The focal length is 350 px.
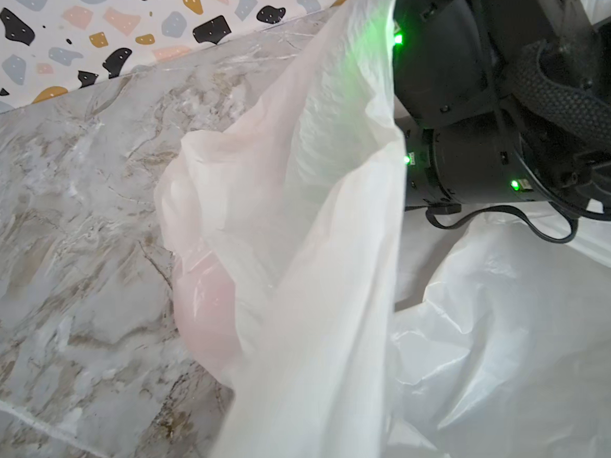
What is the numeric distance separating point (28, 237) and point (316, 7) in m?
0.520

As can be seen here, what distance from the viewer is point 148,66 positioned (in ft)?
1.711

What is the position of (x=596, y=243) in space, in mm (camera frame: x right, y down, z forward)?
(212, 10, 251)

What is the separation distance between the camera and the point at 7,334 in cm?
32.6

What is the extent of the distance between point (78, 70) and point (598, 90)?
0.619 metres

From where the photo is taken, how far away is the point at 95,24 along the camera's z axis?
48.7cm

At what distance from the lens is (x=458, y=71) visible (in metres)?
0.133

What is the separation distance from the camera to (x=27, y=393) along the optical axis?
299 mm

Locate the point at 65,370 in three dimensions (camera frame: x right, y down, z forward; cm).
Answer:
(-20.1, 11.0, 30.5)

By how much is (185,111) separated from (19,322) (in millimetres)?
277

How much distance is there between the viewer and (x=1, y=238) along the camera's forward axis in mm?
384

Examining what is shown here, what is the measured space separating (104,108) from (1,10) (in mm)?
153

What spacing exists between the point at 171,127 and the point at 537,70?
0.419 meters

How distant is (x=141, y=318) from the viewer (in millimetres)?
321

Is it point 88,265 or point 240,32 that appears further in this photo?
point 240,32

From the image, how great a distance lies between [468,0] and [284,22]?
538 millimetres

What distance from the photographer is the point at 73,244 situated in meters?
0.369

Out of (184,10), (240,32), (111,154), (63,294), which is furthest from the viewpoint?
(240,32)

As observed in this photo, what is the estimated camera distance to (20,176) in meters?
0.428

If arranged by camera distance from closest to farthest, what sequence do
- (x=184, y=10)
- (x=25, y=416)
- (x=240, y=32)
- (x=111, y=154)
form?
(x=25, y=416) → (x=111, y=154) → (x=184, y=10) → (x=240, y=32)

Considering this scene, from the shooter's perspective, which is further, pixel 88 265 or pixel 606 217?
pixel 88 265

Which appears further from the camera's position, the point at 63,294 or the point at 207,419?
the point at 63,294

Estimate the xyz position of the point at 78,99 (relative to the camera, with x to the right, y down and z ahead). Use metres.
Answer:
(-0.319, -0.170, 0.495)
